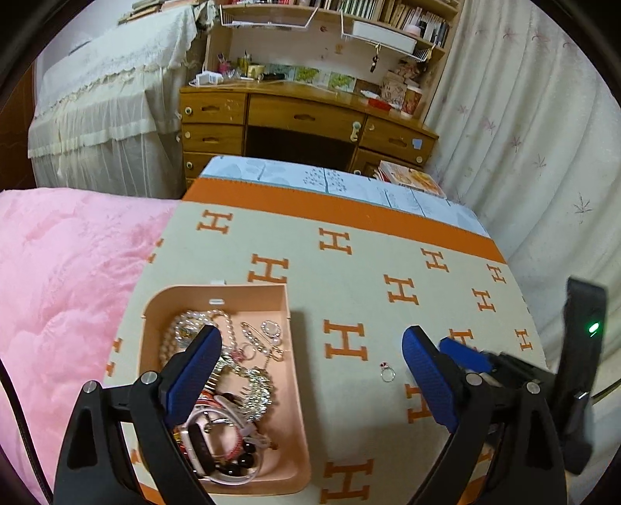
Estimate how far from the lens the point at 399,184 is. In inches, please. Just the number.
29.1

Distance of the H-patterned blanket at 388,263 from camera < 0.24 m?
No.

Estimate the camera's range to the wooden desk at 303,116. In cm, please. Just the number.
86.1

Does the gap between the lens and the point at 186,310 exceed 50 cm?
No.

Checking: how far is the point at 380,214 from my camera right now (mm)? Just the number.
407

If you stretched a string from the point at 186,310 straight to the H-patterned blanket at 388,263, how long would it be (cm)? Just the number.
26.8

